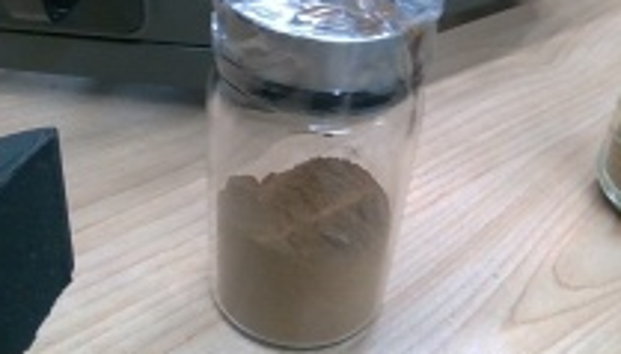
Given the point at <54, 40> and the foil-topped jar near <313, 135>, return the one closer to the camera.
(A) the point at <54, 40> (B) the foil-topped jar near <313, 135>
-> (B)
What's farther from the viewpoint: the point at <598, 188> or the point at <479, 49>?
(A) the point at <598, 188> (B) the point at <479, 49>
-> (B)
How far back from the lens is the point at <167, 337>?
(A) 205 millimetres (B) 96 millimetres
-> (A)
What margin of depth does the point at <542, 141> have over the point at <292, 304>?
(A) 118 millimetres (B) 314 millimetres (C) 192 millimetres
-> (A)
